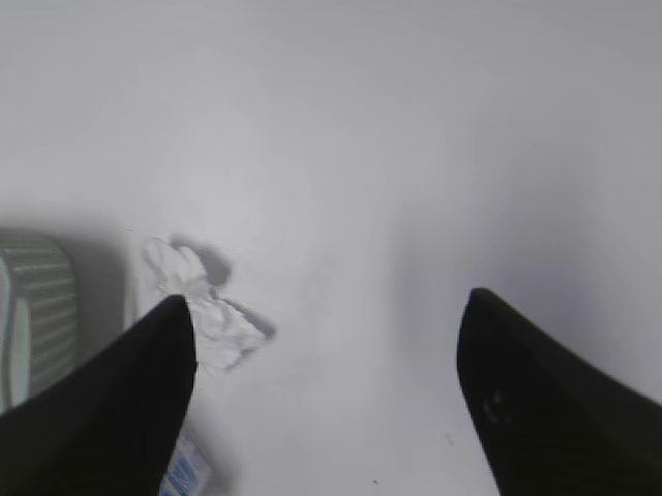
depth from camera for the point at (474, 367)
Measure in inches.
4.3

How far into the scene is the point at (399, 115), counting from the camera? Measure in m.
0.333

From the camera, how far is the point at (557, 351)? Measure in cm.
8.9

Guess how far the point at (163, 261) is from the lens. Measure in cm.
35.0

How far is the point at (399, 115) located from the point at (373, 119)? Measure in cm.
1.7

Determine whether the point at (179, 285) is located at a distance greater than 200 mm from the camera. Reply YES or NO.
YES

